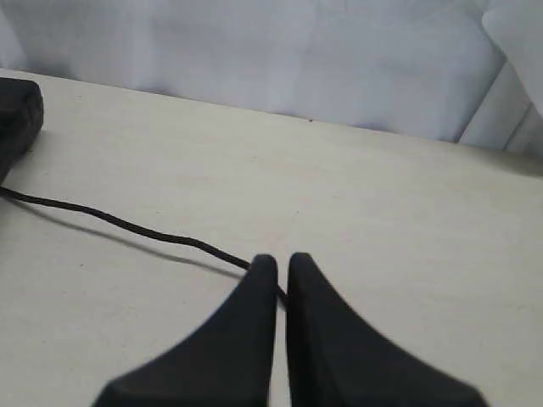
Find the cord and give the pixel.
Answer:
[128, 225]

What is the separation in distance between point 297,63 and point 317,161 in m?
0.176

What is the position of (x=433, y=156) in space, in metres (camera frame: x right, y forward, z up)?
(0.275, 0.713, 0.051)

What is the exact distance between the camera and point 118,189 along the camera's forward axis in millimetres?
464

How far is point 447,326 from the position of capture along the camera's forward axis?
389 millimetres

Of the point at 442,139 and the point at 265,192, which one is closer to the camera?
the point at 265,192

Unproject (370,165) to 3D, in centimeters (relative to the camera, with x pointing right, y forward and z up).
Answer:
(15.2, 63.8, 3.1)

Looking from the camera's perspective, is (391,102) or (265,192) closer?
(265,192)

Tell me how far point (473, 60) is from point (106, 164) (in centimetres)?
57.1

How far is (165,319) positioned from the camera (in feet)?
1.098

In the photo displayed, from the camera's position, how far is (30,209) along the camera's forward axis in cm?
40.9

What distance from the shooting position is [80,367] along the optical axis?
0.289 metres

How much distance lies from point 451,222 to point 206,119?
15.14 inches

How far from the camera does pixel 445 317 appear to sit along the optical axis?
0.398 meters

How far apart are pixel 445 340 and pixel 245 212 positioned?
235 millimetres

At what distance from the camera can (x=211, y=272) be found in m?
0.387

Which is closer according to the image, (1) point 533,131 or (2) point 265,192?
(2) point 265,192

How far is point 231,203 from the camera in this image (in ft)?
1.590
